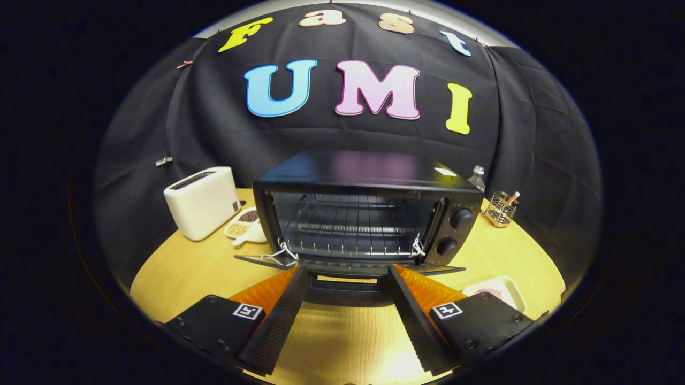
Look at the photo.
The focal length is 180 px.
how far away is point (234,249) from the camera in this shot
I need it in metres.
0.316m

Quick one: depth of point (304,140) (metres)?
0.650m

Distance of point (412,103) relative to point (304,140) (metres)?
0.496m

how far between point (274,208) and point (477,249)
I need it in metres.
0.431m

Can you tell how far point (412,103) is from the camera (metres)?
0.603m

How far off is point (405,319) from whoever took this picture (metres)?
0.079m

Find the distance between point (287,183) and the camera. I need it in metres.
0.202m

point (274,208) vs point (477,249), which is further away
Point (477,249)

